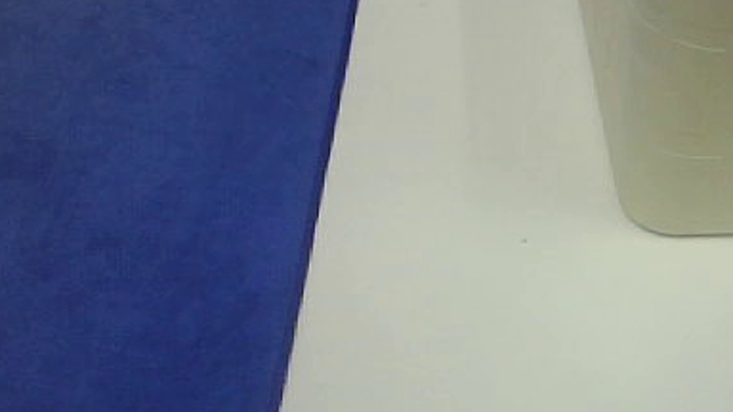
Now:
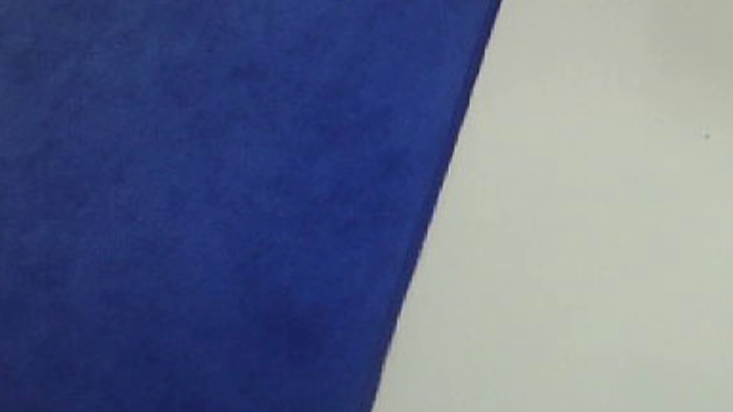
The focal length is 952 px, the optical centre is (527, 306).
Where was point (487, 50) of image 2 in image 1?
[324, 192]
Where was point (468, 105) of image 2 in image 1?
[313, 243]
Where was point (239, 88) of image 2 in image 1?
[99, 257]
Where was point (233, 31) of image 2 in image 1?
[87, 206]
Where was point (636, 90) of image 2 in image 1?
[459, 210]
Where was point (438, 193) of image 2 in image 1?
[295, 324]
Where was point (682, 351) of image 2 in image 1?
out of view
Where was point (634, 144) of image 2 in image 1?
[463, 256]
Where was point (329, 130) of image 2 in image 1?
[188, 283]
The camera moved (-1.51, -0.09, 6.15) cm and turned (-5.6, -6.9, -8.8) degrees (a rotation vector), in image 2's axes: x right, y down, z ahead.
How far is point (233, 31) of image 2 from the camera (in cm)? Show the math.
In image 1: (87, 206)
Lens distortion: small
Without the rotation = (87, 206) rotated by (5.6, 6.9, 8.8) degrees = (239, 61)
Parallax in y = 61 - 31 = 30 px
Pixels from centre = 61 - 306 = -245 px
Depth = (focal length * move down - pixels from centre * move ahead) / parallax = (952 * (-0.09) - (-245) * 6.15) / 30 = (-85.68 - (-1506.75)) / 30 = 1421.07 / 30 = 47.4 cm
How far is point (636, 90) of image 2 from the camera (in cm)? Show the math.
In image 1: (459, 210)
Lens distortion: small
Without the rotation = (459, 210) rotated by (5.6, 6.9, 8.8) degrees = (596, 114)
Parallax in x = 596 - 636 = -40 px
Pixels from centre = 596 - 527 = 69 px
Depth = (focal length * move right - pixels from centre * move ahead) / parallax = (952 * (-1.51) - 69 * 6.15) / (-40) = (-1437.52 - 424.35) / (-40) = -1861.87 / (-40) = 46.5 cm
